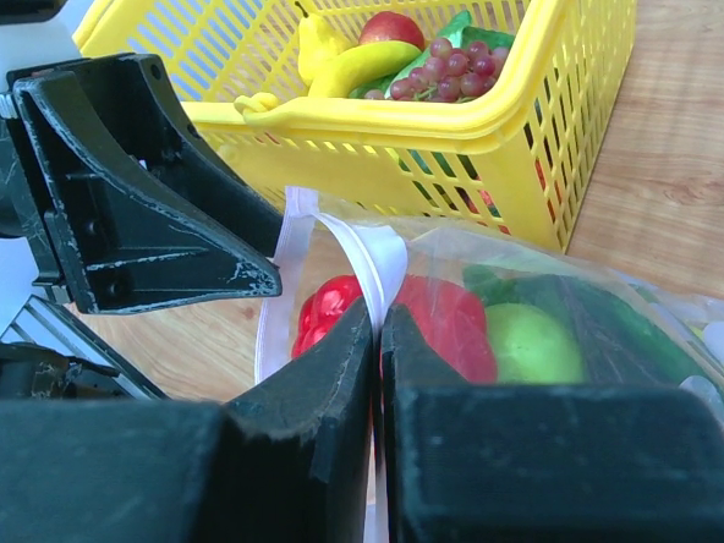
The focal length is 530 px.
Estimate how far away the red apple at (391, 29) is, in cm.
57.6
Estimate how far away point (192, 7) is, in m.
0.532
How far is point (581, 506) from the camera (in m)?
0.029
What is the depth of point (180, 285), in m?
0.232
